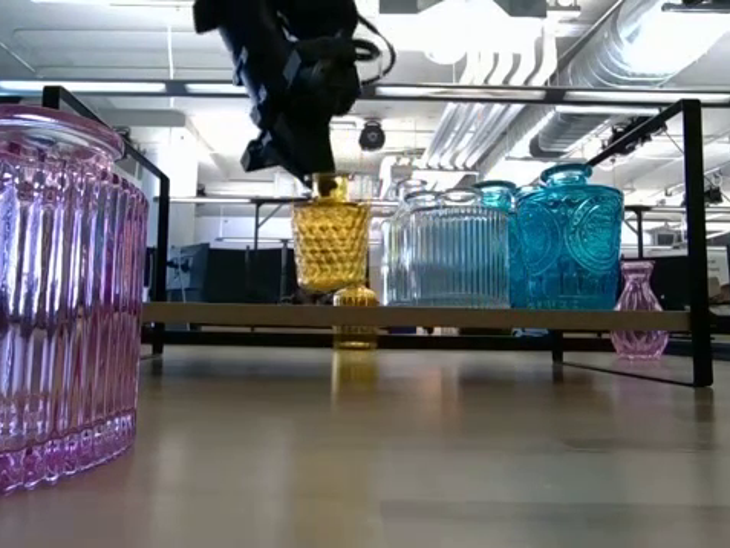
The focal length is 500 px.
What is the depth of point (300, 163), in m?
0.468
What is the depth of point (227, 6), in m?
0.460
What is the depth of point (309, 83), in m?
0.424
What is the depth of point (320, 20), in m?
0.486
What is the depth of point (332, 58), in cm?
39.3
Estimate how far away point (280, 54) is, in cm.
45.3
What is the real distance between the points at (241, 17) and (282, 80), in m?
0.102
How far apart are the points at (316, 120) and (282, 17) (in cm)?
12.6
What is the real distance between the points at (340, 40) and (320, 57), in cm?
2.8
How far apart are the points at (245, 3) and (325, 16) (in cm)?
7.7
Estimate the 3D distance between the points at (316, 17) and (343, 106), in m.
0.086
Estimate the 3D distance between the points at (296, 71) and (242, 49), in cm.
9.6
